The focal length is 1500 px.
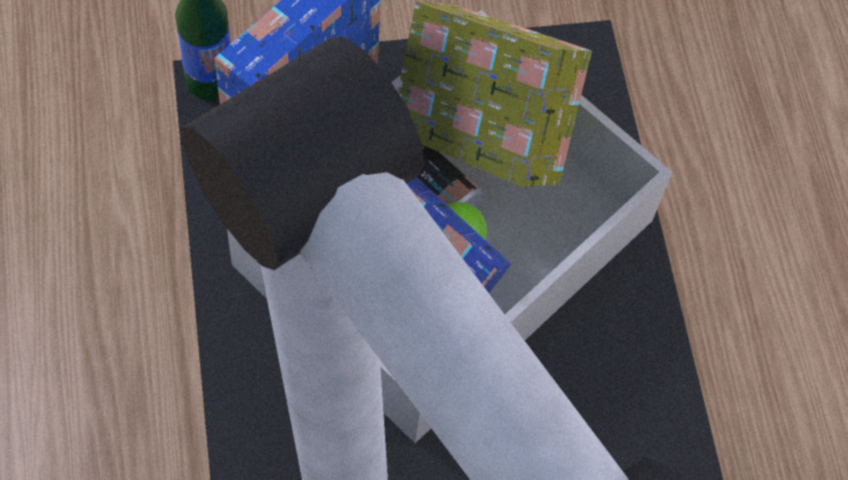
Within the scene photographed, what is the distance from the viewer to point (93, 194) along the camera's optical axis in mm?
2730

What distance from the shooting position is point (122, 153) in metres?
2.771

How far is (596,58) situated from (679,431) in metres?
0.497

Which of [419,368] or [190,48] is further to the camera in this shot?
[190,48]

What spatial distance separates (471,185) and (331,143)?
2.736 ft

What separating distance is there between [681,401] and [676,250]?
108.8 cm

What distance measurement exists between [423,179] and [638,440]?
38.0cm

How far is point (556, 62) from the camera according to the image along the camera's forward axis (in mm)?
1566

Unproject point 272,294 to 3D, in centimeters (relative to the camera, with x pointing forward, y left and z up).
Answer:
(104.1, 10.5, -3.8)

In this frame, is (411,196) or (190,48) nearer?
(411,196)

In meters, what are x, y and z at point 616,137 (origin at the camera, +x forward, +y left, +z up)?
(1.700, -0.219, 0.116)

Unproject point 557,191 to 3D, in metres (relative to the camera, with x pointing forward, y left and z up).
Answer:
(1.793, -0.160, 0.058)

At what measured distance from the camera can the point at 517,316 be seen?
159.1 cm

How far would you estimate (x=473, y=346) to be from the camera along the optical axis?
2.956 feet

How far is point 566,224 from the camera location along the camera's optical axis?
1.774 meters

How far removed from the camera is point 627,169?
5.670 feet

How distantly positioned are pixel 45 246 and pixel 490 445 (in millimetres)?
1918

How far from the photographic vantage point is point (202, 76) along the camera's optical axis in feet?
5.836

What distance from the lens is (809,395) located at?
263.3 centimetres

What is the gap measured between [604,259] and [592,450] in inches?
32.56
